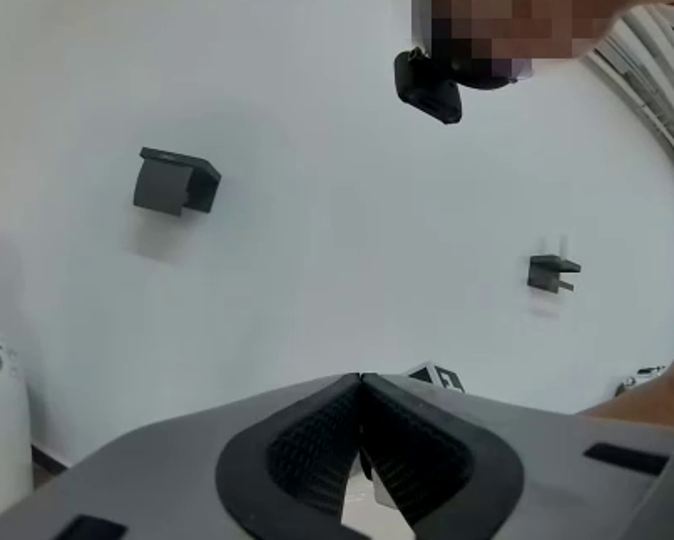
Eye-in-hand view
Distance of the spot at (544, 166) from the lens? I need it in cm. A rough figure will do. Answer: 79
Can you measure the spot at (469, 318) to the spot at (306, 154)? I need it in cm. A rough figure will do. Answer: 68
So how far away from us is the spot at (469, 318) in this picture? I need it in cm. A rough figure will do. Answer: 71
